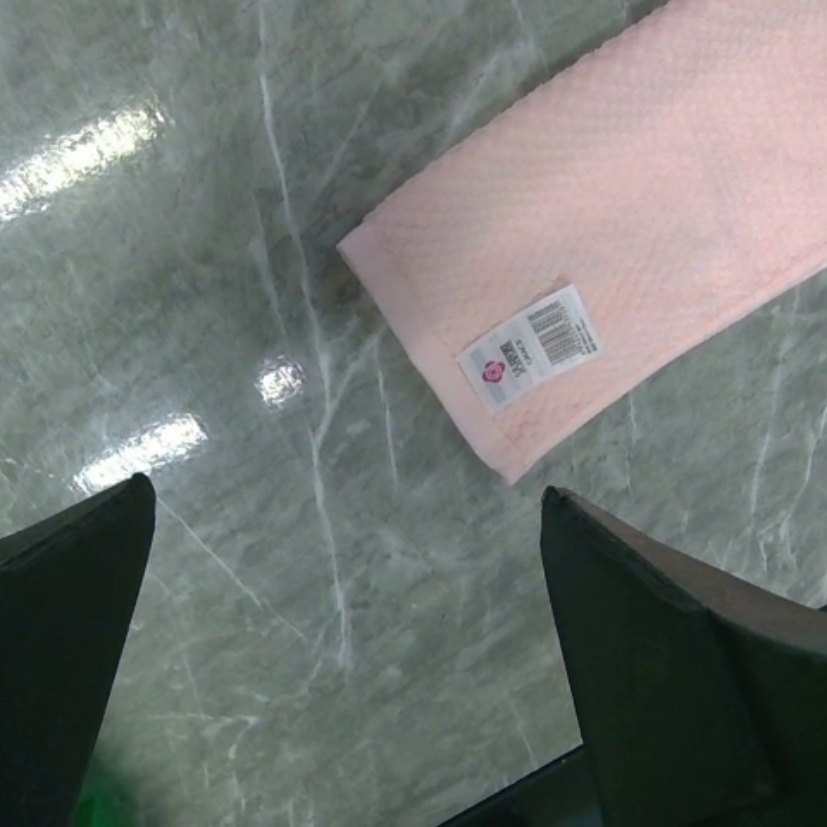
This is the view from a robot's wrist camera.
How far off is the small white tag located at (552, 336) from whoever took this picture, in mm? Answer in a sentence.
The small white tag located at (552, 336) has a depth from the camera of 256 mm.
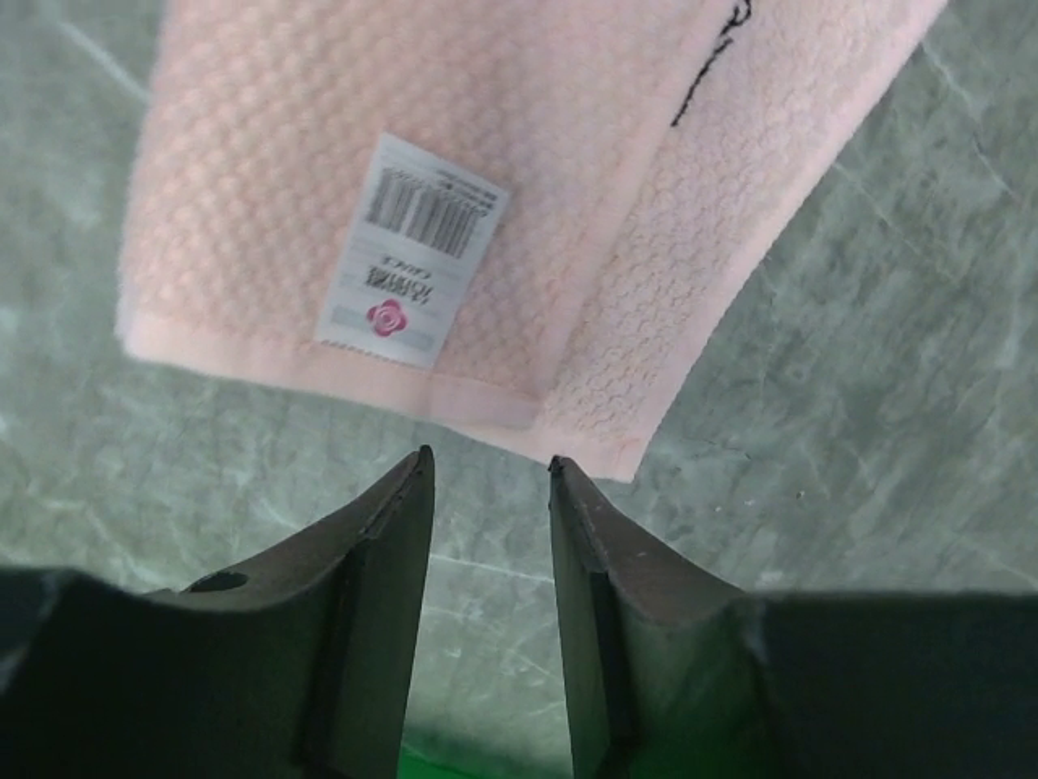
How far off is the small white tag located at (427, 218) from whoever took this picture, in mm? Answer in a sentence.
The small white tag located at (427, 218) has a depth from the camera of 148 mm.
